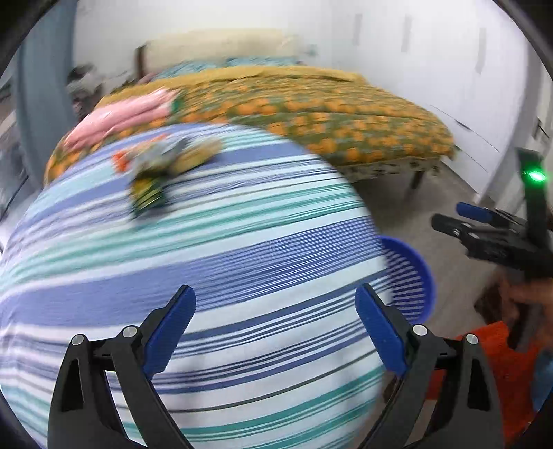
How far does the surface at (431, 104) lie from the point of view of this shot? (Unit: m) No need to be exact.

about 1.22 metres

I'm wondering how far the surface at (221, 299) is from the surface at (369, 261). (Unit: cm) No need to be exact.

about 14 centimetres

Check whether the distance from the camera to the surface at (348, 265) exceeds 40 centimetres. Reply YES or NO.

NO

